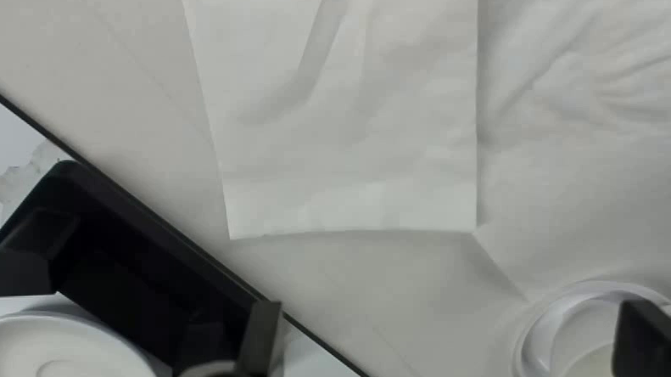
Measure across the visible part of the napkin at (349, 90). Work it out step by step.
Physical size ≈ 12.1 cm
Edges: (204, 95), (476, 86)
Size in pixels = √((476 − 204)² + (95 − 86)²) = 272 px
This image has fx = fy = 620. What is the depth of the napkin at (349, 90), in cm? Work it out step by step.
Distance = focal length × physical size / size in pixels = 620 × 12.1 / 272 = 27.6 cm
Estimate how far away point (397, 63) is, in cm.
26.9
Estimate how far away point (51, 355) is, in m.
0.351
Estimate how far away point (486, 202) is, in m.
0.305
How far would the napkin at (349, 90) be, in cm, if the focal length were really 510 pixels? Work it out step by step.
Distance = focal length × physical size / size in pixels = 510 × 12.1 / 272 = 22.7 cm
